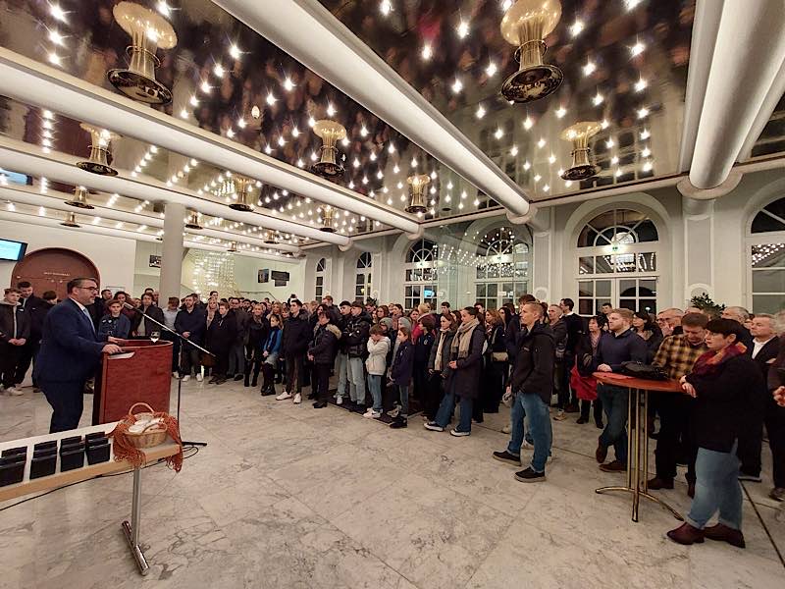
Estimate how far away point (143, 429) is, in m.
1.901
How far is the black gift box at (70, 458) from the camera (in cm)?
169.6
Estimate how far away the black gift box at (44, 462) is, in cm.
160.6
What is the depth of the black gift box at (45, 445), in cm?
176.3
